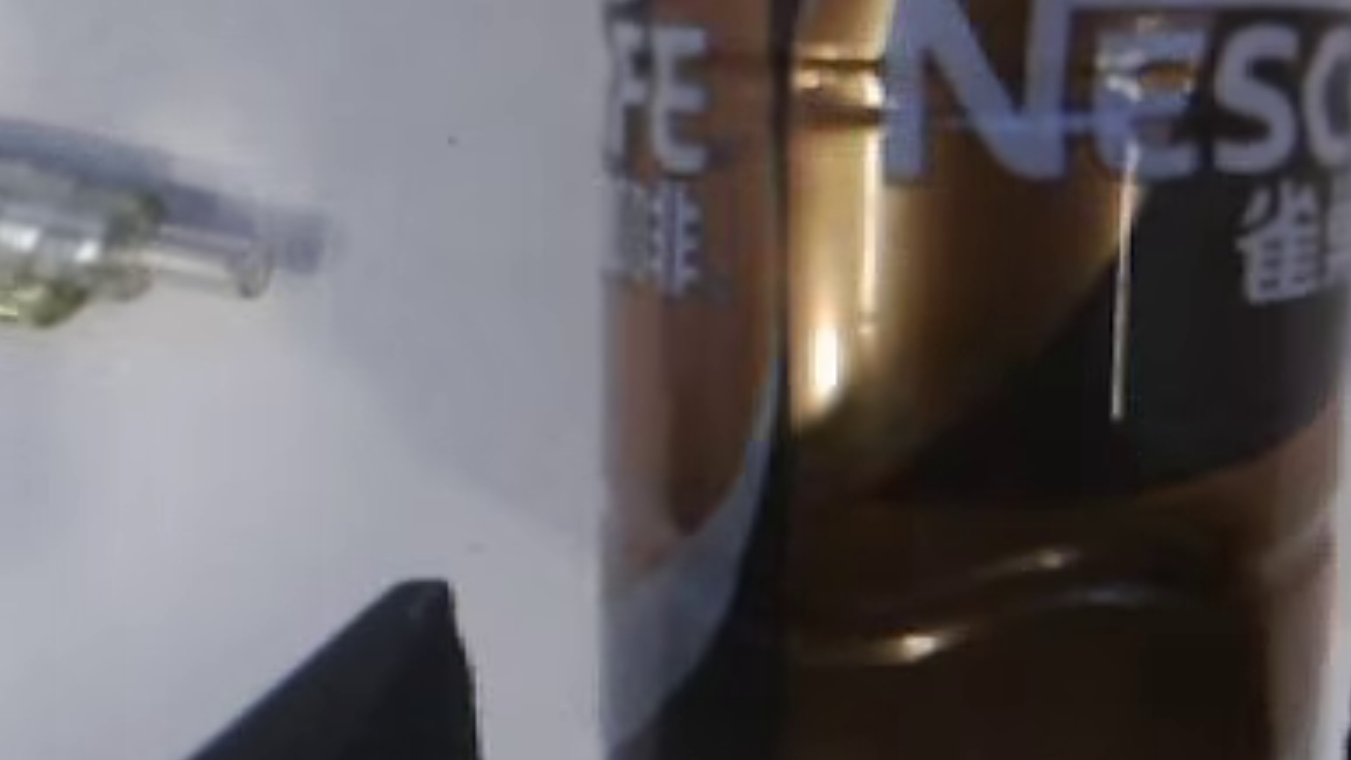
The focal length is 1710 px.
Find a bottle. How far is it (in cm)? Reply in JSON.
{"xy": [988, 5], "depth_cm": 10.7}
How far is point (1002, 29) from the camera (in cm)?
10.7
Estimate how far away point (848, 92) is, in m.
0.108
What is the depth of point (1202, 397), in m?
0.113
